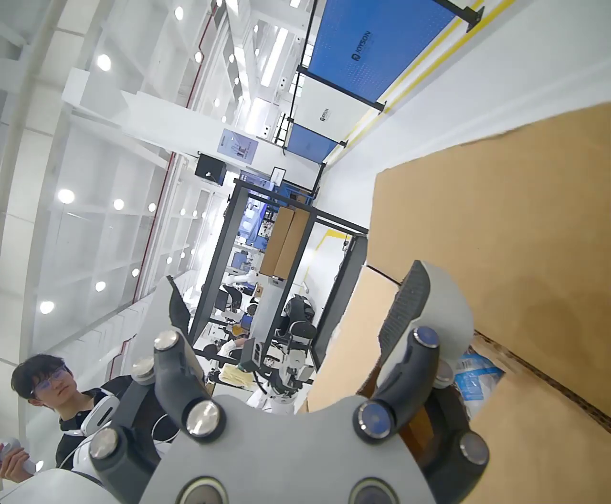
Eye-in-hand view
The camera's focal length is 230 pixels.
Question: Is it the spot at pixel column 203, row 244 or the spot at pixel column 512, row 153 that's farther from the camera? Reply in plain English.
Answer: When the spot at pixel column 203, row 244 and the spot at pixel column 512, row 153 are compared by camera distance, the farther is the spot at pixel column 203, row 244.

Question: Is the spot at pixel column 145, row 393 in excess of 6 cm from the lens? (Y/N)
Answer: Y

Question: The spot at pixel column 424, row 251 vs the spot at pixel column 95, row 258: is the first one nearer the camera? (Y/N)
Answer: Y

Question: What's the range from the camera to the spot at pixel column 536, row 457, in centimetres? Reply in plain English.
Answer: From the viewpoint of this photo, the spot at pixel column 536, row 457 is 11.0 cm away.

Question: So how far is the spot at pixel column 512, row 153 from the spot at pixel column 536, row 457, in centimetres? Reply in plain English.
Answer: The distance from the spot at pixel column 512, row 153 to the spot at pixel column 536, row 457 is 17.2 cm.

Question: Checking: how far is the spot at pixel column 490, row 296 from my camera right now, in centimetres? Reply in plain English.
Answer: The distance between the camera and the spot at pixel column 490, row 296 comes out to 14.2 cm.

